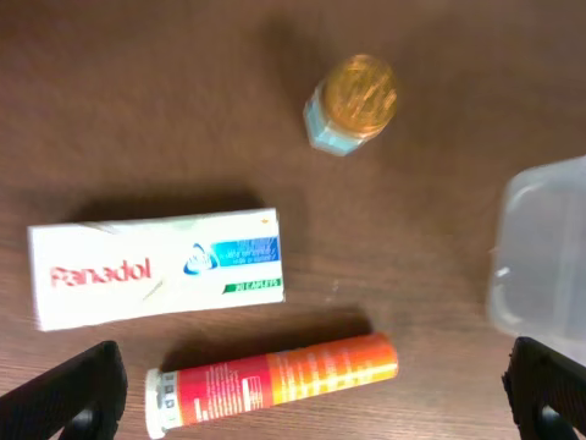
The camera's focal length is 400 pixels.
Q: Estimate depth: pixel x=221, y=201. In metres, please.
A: 0.241 m.
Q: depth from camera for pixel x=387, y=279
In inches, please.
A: 10.1 in.
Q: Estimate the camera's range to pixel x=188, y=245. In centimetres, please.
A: 21.0 cm.
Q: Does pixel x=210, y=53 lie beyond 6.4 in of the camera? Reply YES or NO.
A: YES.
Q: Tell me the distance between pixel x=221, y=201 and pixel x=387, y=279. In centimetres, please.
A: 11.7 cm.
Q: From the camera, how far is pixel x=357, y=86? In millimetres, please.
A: 200 mm.
